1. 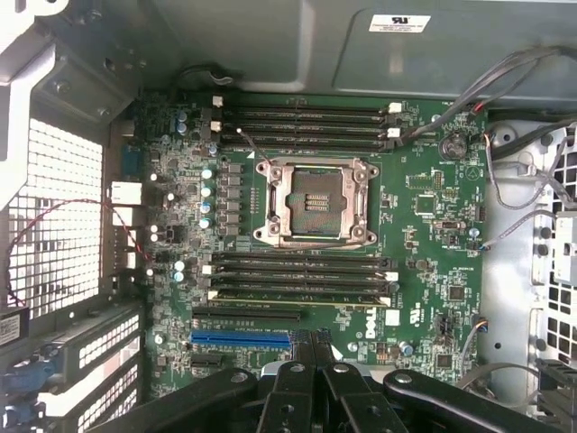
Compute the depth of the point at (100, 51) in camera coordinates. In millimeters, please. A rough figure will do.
207
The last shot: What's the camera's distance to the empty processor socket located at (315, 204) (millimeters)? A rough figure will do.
300
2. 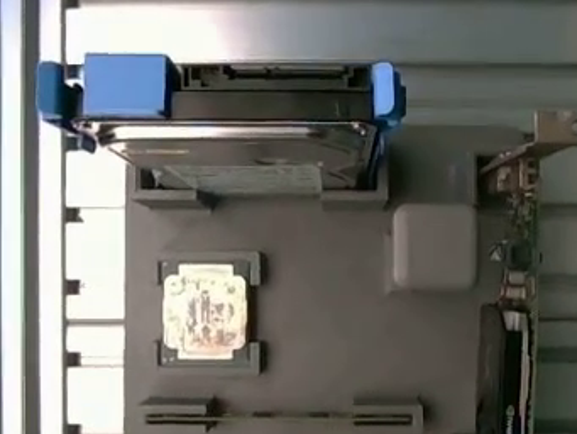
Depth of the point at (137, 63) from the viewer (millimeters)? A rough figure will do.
221
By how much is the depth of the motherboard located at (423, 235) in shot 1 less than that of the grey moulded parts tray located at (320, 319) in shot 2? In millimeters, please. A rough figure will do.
54
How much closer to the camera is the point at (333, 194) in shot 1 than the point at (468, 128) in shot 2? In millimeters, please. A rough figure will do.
62
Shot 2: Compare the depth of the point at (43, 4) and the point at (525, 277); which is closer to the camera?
point at (525, 277)
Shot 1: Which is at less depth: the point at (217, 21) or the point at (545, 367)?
point at (217, 21)
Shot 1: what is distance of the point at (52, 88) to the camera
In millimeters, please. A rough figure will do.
189
